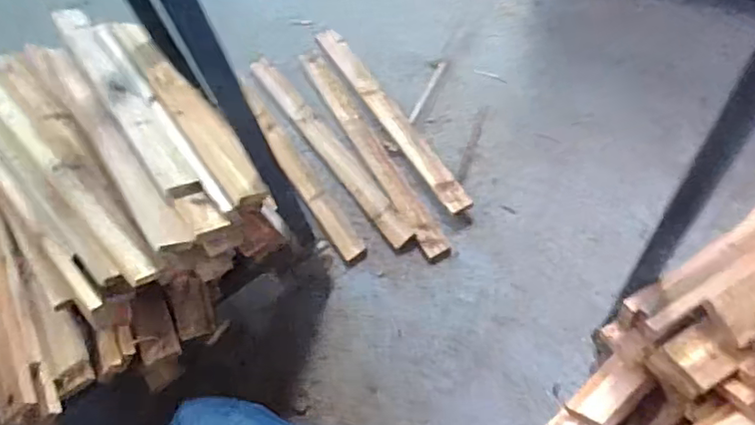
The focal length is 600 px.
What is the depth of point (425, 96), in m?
1.398
